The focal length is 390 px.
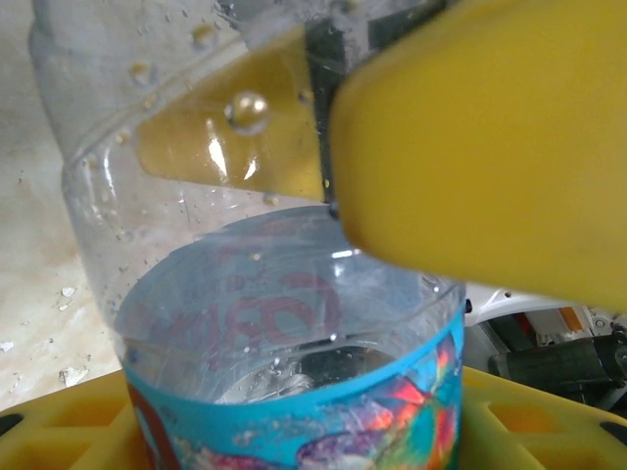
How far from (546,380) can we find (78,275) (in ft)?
2.281

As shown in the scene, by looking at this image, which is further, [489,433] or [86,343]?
[86,343]

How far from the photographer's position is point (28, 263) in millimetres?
255

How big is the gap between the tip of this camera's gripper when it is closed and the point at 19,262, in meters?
0.247

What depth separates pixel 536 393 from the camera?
73 millimetres

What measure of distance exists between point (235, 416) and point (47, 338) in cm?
25.6

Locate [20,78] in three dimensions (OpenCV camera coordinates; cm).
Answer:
(-22.4, -12.4, 29.7)

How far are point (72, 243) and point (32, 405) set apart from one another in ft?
0.811

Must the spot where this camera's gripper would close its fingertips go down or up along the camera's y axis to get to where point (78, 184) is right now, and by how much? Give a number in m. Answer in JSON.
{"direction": "up", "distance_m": 0.075}

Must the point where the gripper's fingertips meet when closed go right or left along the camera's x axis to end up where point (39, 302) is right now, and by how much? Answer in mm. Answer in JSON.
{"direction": "left", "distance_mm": 177}

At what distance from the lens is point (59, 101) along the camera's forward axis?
0.999 ft

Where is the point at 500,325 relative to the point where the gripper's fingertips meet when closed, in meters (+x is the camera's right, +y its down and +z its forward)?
(0.408, 0.151, 0.716)

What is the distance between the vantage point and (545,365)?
634 millimetres

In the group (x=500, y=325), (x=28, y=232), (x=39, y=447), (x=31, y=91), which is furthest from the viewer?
(x=500, y=325)

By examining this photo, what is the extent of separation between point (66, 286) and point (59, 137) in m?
0.121

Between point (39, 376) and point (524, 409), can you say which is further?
point (39, 376)

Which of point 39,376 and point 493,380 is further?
point 39,376

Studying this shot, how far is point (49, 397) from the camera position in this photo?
7.0 cm

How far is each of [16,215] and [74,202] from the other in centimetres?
3.7

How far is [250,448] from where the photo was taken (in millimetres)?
49

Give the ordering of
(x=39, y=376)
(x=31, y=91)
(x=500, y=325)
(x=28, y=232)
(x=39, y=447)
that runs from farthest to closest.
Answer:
(x=500, y=325) → (x=31, y=91) → (x=28, y=232) → (x=39, y=376) → (x=39, y=447)

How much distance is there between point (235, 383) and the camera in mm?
52

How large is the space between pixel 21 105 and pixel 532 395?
364 mm

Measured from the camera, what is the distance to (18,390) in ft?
0.742

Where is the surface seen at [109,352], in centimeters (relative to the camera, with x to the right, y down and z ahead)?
(-13.9, 8.0, 27.0)

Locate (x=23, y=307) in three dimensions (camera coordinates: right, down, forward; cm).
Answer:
(-18.1, 4.5, 24.3)

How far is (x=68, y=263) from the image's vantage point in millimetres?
272
